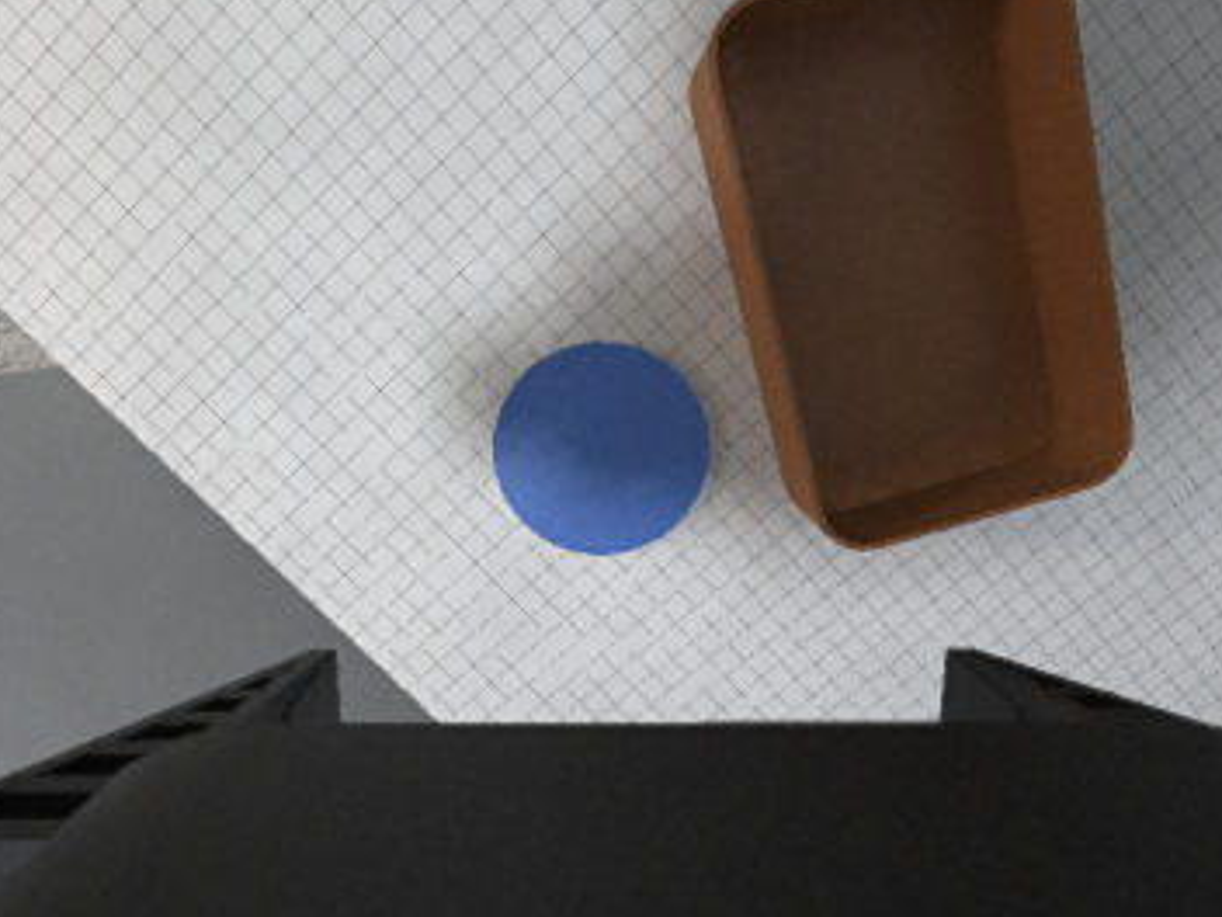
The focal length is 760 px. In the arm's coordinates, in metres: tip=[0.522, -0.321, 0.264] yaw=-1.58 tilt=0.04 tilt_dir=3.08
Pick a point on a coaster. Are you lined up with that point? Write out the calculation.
Coaster: pixel (602, 449)
Spot straight below the gripper: (602, 436)
Offset right in the picture ≈ 0.000 m
Offset up in the picture ≈ -0.006 m
Picture right, in the arm's axes = (cos(yaw), sin(yaw)) = (cos(-1.58), sin(-1.58)) = (-0.009, -1.000)
Picture up, in the arm's axes = (-sin(yaw), cos(yaw)) = (1.000, -0.009)
Move = offset right * picture right + offset up * picture up = 0.000 * (-0.009, -1.000) + (-0.006) * (1.000, -0.009) = (-0.006, 0.000) m
Goal = tip + move = (0.522, -0.321) + (-0.006, 0.000) = (0.516, -0.321) m
Distance to move = sqrt((-0.006)^2 + 0.000^2) = 0.006 m
Lined up (within 0.02 m)? 0.006 < 0.02, so yes
